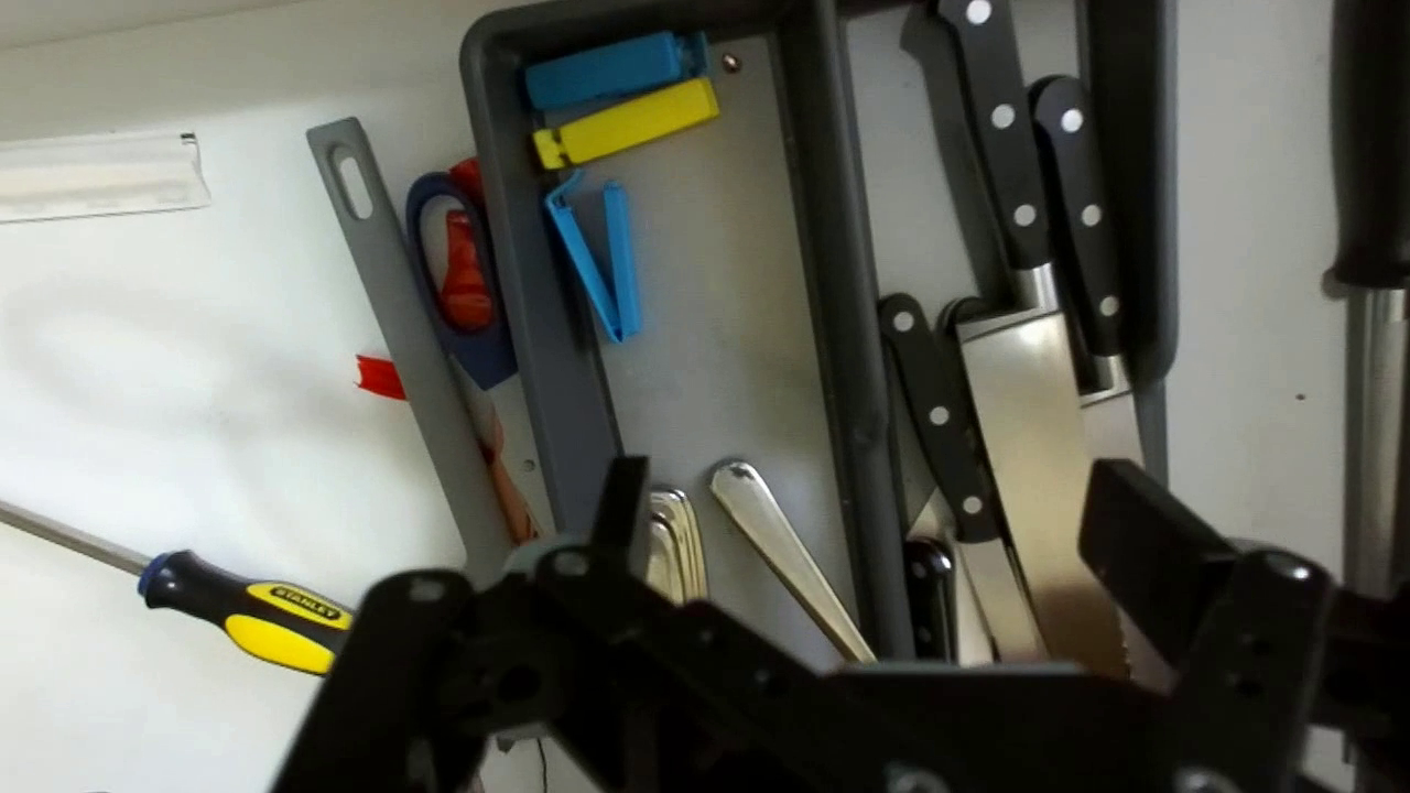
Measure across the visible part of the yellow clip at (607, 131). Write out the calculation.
Actual size ≈ 6.4 cm
Endpoints: (539, 155), (715, 95)
Size in pixels = √((715 − 539)² + (155 − 95)²) = 186 px
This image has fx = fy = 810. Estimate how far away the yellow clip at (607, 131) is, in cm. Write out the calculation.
Distance = focal length × actual size ÷ size in pixels = 810 × 6.4 ÷ 186 = 27.9 cm
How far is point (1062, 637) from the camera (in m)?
0.331
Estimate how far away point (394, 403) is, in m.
0.324
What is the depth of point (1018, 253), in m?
0.280
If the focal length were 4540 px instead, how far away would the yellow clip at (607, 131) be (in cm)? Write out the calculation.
Distance = focal length × actual size ÷ size in pixels = 4540 × 6.4 ÷ 186 = 156.2 cm
